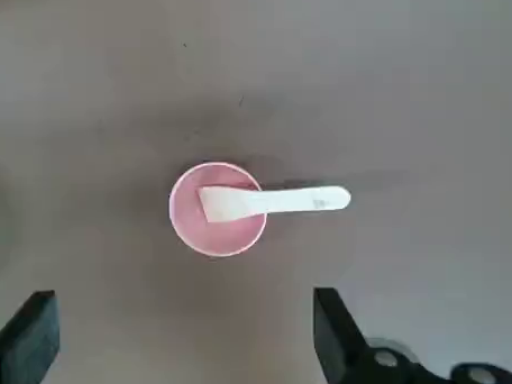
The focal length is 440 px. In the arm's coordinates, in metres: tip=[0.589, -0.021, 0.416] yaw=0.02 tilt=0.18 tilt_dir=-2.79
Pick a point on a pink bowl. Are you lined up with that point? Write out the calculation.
Pink bowl: at (228, 238)
Going straight down, the gripper lands at: (261, 126)
Offset right in the picture ~ -0.039 m
Offset up in the picture ~ -0.140 m
Picture right, in the arm's axes = (cos(yaw), sin(yaw)) = (cos(0.02), sin(0.02)) = (1.000, 0.020)
Picture up, in the arm's axes = (-sin(yaw), cos(yaw)) = (-0.020, 1.000)
Move = offset right * picture right + offset up * picture up = -0.039 * (1.000, 0.020) + (-0.140) * (-0.020, 1.000) = (-0.036, -0.141) m
Target = tip + move = (0.589, -0.021) + (-0.036, -0.141) = (0.553, -0.162) m
Distance to move = sqrt((-0.036)**2 + (-0.141)**2) = 0.146 m
Lined up (within 0.02 m)? 0.146 >= 0.02, so no
